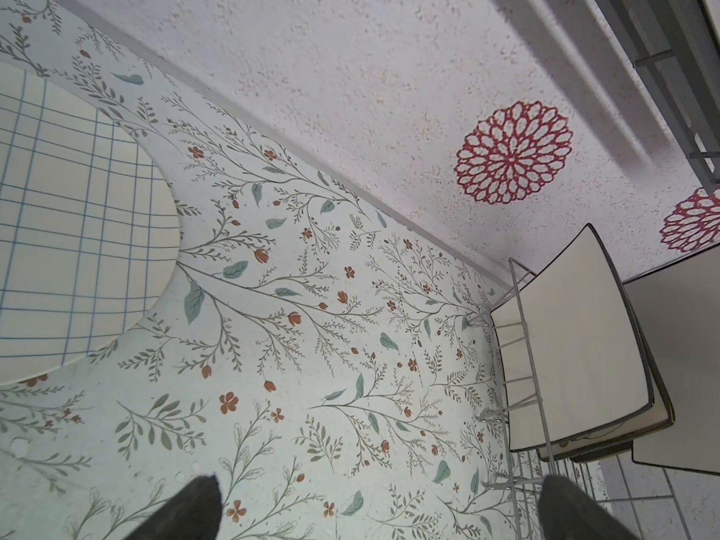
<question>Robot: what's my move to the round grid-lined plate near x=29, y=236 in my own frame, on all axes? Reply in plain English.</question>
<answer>25.9 centimetres to the left, 1.4 centimetres up and 19.0 centimetres forward, gripper frame.</answer>
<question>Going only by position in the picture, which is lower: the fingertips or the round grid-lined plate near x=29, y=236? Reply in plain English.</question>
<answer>In the picture, the fingertips appear lower than the round grid-lined plate near x=29, y=236.</answer>
